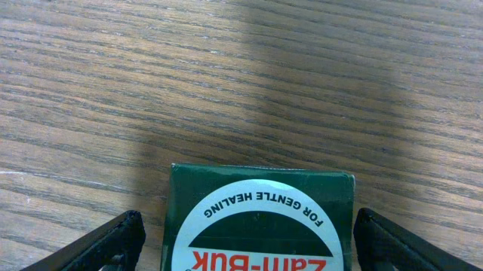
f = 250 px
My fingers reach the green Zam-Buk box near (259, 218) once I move 0.006 m right, 0.012 m up and 0.010 m back.
